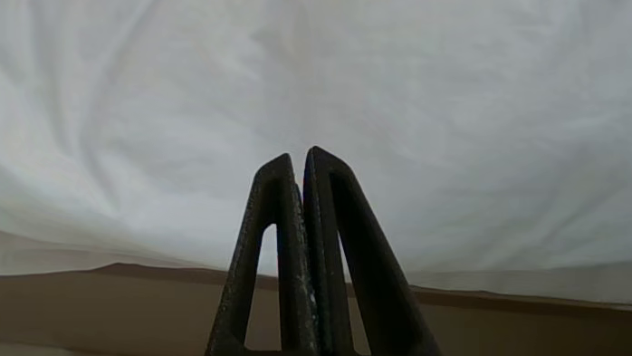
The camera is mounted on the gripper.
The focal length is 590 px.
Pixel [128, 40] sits 369 mm from the camera.
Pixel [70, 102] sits 361 mm from the camera.
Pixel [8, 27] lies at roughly 365 mm from the camera.
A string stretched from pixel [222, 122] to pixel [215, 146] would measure 16 mm.
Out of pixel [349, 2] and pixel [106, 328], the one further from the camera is pixel [106, 328].
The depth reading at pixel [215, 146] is 371 mm.
